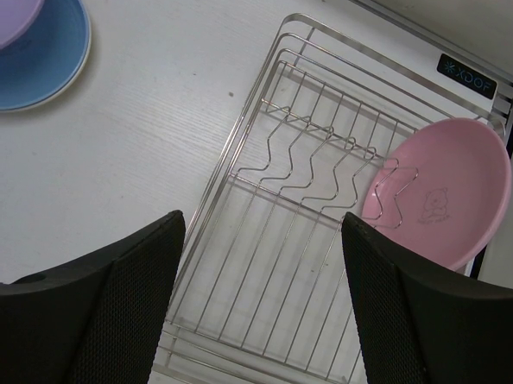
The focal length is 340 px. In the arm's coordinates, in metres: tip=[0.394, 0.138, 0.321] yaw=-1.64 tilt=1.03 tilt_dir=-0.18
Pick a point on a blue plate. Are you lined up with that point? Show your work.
Blue plate: pixel (43, 62)
Where the gripper would land, going straight down: (229, 223)
Offset right in the image ≈ -0.233 m
Offset up in the image ≈ 0.191 m
Image right, in the arm's axes = (cos(yaw), sin(yaw)) = (cos(-1.64), sin(-1.64)) = (-0.069, -0.998)
Image up, in the arm's axes = (-sin(yaw), cos(yaw)) = (0.998, -0.069)
Move = offset right × image right + offset up × image up = -0.233 × (-0.069, -0.998) + 0.191 × (0.998, -0.069) = (0.207, 0.219) m
New position = tip + move = (0.394, 0.138) + (0.207, 0.219) = (0.601, 0.357) m
Length of the move = √(0.207² + 0.219²) = 0.301 m
Lined up (within 0.02 m)? 0.301 ≥ 0.02, so no
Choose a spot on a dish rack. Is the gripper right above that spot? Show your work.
Dish rack: pixel (262, 312)
Where the gripper would land, going straight down: (229, 223)
Offset right in the image ≈ 0.045 m
Offset up in the image ≈ -0.115 m
Image right, in the arm's axes = (cos(yaw), sin(yaw)) = (cos(-1.64), sin(-1.64)) = (-0.069, -0.998)
Image up, in the arm's axes = (-sin(yaw), cos(yaw)) = (0.998, -0.069)
Move = offset right × image right + offset up × image up = 0.045 × (-0.069, -0.998) + (-0.115) × (0.998, -0.069) = (-0.118, -0.037) m
New position = tip + move = (0.394, 0.138) + (-0.118, -0.037) = (0.276, 0.101) m
Length of the move = √((-0.118)² + (-0.037)²) = 0.124 m
Lined up (within 0.02 m)? 0.124 ≥ 0.02, so no
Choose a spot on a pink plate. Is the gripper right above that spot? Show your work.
Pink plate: pixel (453, 204)
Where the gripper would land, going straight down: (229, 223)
Offset right in the image ≈ 0.234 m
Offset up in the image ≈ 0.021 m
Image right, in the arm's axes = (cos(yaw), sin(yaw)) = (cos(-1.64), sin(-1.64)) = (-0.069, -0.998)
Image up, in the arm's axes = (-sin(yaw), cos(yaw)) = (0.998, -0.069)
Move = offset right × image right + offset up × image up = 0.234 × (-0.069, -0.998) + 0.021 × (0.998, -0.069) = (0.005, -0.235) m
New position = tip + move = (0.394, 0.138) + (0.005, -0.235) = (0.399, -0.097) m
Length of the move = √(0.005² + (-0.235)²) = 0.235 m
Lined up (within 0.02 m)? 0.235 ≥ 0.02, so no
